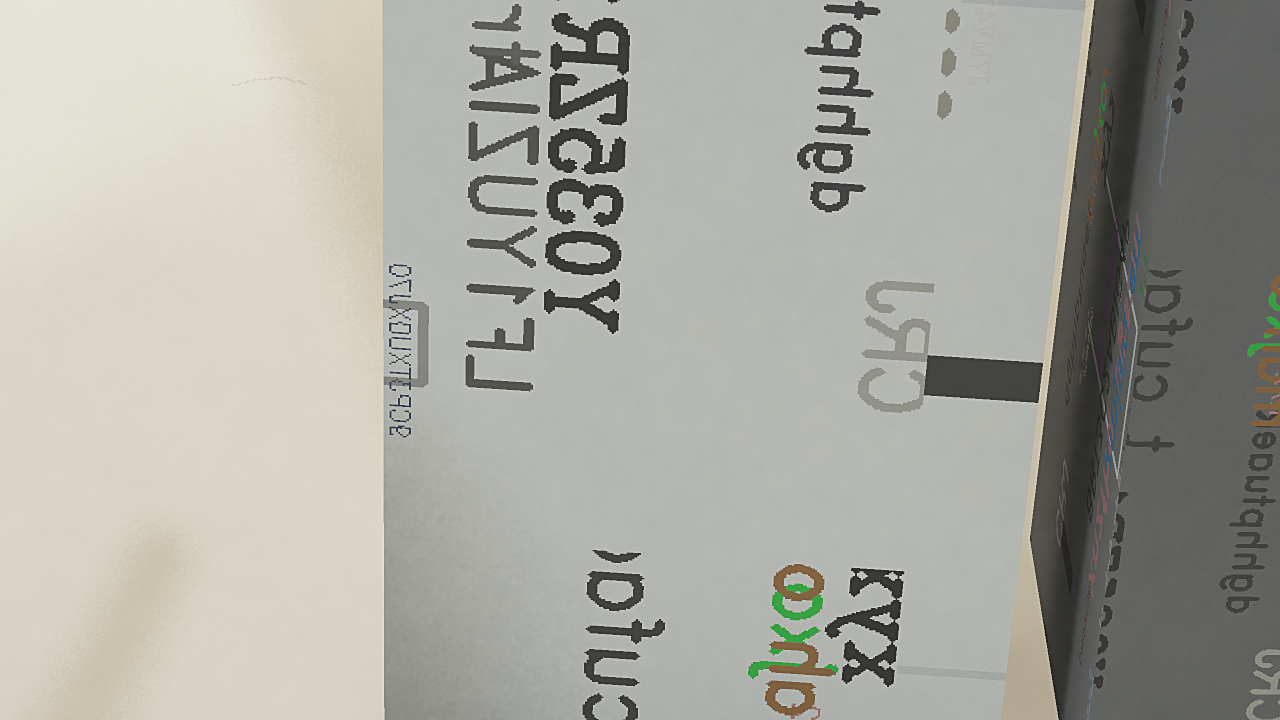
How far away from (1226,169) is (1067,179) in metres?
0.21

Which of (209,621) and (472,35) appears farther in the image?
(209,621)

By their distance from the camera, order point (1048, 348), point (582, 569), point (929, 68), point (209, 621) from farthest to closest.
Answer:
1. point (1048, 348)
2. point (209, 621)
3. point (582, 569)
4. point (929, 68)

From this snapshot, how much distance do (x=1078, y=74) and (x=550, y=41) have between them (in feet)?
0.86

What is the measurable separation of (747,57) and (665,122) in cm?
1.6

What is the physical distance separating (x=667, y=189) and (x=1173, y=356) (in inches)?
2.97

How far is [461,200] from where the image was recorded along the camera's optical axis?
58.7 centimetres

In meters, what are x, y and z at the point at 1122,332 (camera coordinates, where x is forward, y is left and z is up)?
(0.603, -0.070, 0.004)

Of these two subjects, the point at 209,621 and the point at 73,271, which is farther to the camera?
the point at 73,271

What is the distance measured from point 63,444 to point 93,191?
0.07m

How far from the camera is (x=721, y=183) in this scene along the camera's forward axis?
58.3cm

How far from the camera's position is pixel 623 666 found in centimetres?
63.8

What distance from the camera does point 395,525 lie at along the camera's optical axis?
0.62 m

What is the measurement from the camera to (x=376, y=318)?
2.433 feet

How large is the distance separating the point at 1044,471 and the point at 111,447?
0.16 metres

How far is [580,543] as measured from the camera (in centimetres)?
62.4

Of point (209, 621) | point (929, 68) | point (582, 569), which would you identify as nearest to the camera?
point (929, 68)

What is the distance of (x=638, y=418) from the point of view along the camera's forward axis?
0.61 meters

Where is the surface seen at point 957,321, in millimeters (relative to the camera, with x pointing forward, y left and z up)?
(595, -45, 5)

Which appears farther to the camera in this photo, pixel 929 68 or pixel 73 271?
pixel 73 271

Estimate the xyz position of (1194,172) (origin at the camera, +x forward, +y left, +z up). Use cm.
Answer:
(57.0, -7.6, 2.6)

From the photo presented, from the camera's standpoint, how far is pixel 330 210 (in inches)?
30.20

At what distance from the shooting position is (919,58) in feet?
1.86
